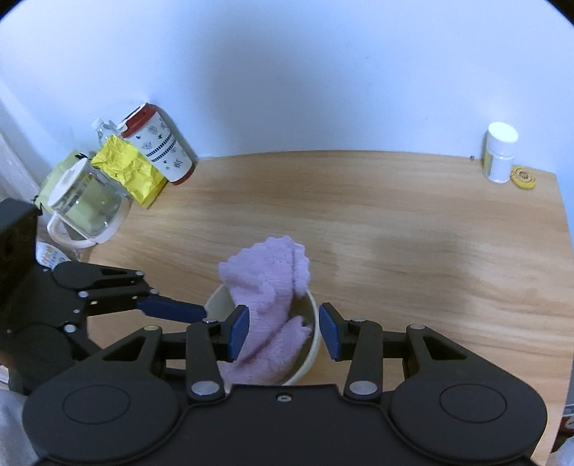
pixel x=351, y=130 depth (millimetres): 359
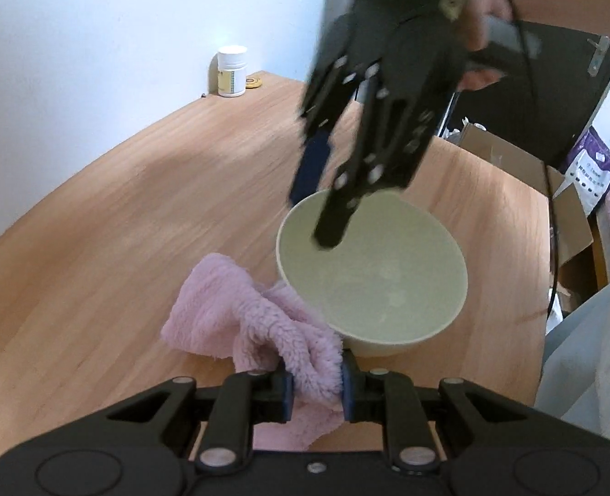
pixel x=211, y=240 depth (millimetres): 258
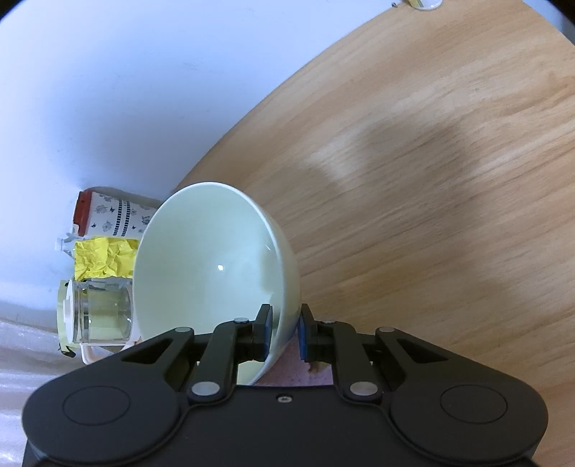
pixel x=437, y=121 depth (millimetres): 187
